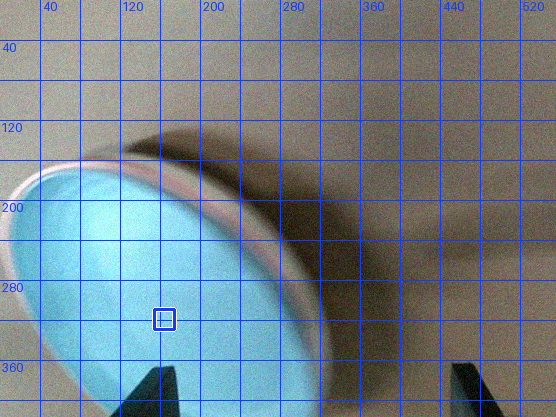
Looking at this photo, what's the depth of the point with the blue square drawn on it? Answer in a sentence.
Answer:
Looking through the camera, the point with the blue square drawn on it is about 0.270 m away.
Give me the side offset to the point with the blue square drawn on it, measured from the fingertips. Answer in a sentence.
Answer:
Centering the tool tip on the point with the blue square drawn on it calls for a sideways translation of 0.095 m left.
